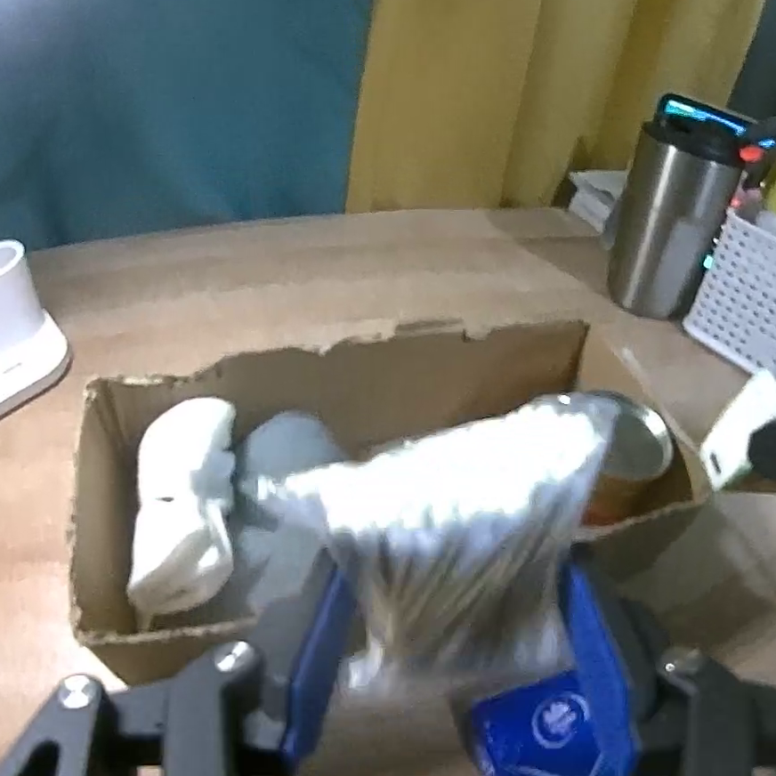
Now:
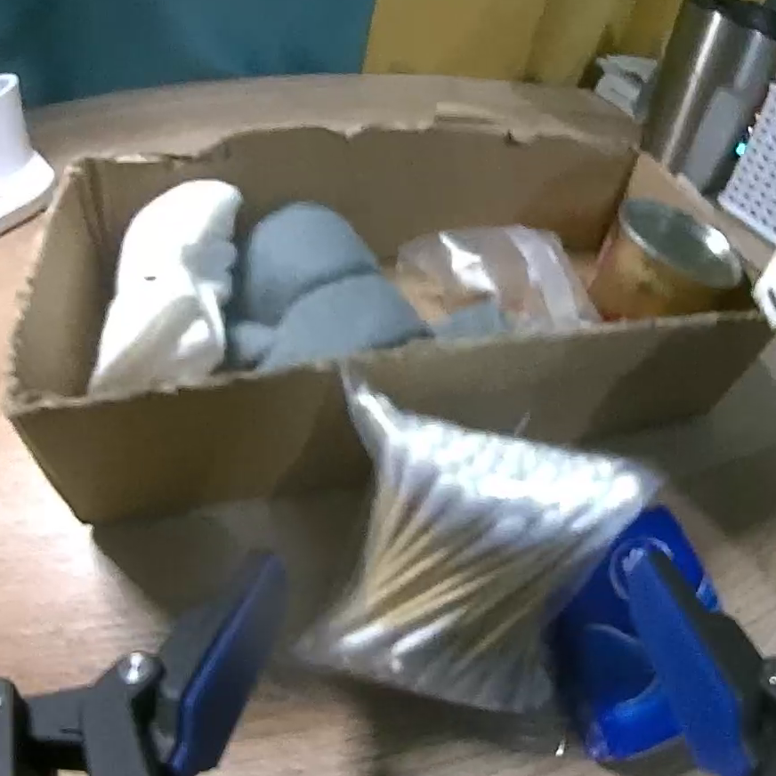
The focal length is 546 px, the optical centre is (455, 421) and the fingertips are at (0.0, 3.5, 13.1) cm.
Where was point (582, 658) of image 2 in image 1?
out of view
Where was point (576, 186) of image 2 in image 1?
[531, 360]
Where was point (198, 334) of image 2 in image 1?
[211, 558]
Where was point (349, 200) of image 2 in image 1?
[326, 403]
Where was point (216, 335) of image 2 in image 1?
[225, 553]
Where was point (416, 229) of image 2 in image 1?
[387, 419]
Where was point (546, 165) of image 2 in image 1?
[501, 351]
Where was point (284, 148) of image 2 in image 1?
[267, 365]
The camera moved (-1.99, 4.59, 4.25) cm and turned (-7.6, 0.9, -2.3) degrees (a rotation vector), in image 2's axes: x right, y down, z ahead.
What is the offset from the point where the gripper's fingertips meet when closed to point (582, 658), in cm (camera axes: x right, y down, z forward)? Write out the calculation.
Match in image 1: out of view, so can't triangulate
Depth by eye ≈ 13.9 cm
Right of the camera ≈ 3.5 cm
Down from the camera ≈ 6.6 cm
From the fingertips = (right, down, depth) − fingertips = (3.5, 6.6, 13.9) − (0.0, 3.5, 13.1) = (3.5, 3.1, 0.8) cm
Between the fingers? no
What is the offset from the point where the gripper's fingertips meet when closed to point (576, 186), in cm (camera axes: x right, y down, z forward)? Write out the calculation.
Match in image 1: (531, 360)
Lens distortion: too large to triangulate
Depth by eye ≈ 24.1 cm
Right of the camera ≈ 5.8 cm
Down from the camera ≈ -11.3 cm
From the fingertips = (right, down, depth) − fingertips = (5.8, -11.3, 24.1) − (0.0, 3.5, 13.1) = (5.8, -14.8, 11.0) cm
Between the fingers? no
